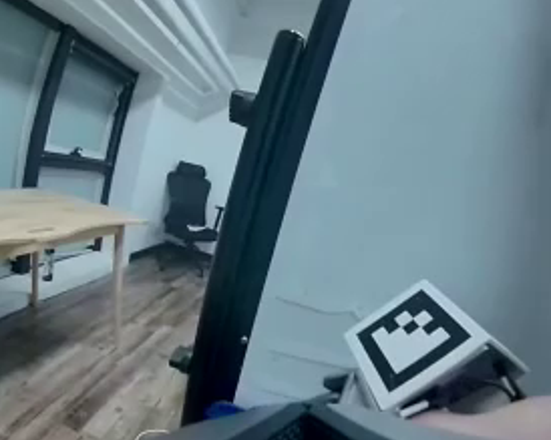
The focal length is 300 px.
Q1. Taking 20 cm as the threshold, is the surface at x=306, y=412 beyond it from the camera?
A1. no

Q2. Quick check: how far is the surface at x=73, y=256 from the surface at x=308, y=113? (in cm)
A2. The surface at x=308, y=113 lies at a distance from the surface at x=73, y=256 of about 254.5 cm.

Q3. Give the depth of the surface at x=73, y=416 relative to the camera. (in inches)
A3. The camera sees the surface at x=73, y=416 at a depth of 37.3 in.

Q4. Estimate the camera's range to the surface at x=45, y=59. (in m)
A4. The surface at x=45, y=59 lies at roughly 1.518 m from the camera.

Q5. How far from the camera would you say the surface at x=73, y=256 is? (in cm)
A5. Relative to the camera, the surface at x=73, y=256 sits at a depth of 216.8 cm.

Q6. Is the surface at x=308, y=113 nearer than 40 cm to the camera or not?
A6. yes

